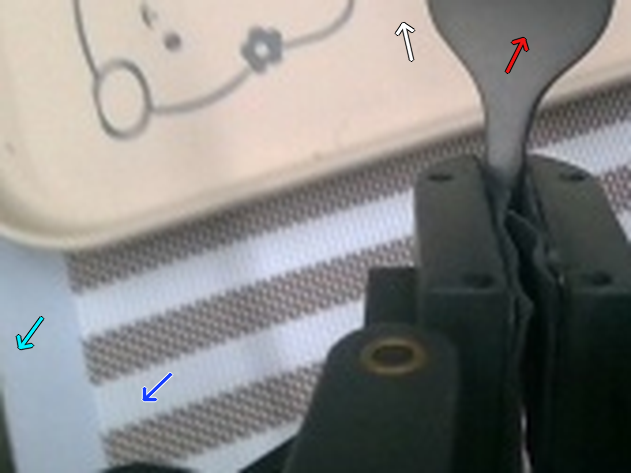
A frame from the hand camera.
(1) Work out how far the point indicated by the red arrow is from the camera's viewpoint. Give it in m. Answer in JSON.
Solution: {"result_m": 0.090}
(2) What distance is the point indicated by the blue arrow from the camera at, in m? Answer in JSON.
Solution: {"result_m": 0.200}
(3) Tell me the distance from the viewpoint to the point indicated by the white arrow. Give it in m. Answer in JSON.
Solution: {"result_m": 0.212}
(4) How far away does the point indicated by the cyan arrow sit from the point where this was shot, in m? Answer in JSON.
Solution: {"result_m": 0.206}
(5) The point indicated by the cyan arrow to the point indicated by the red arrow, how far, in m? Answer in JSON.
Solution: {"result_m": 0.156}
